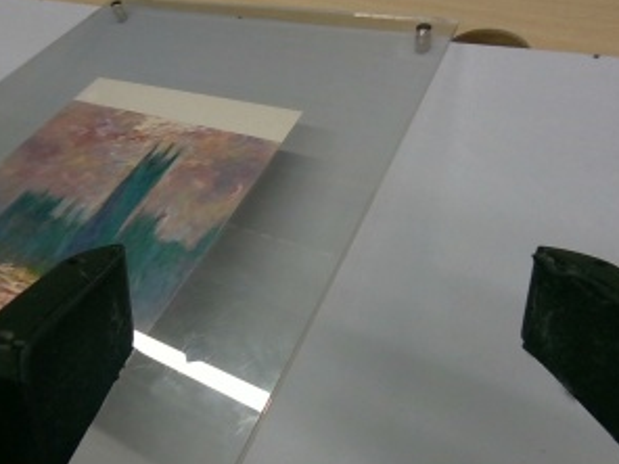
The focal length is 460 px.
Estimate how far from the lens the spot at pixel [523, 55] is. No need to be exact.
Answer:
~9in
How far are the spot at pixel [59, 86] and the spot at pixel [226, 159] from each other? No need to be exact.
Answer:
~7in
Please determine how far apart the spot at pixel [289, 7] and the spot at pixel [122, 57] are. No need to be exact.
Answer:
~5in
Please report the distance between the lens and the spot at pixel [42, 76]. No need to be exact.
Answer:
~12in
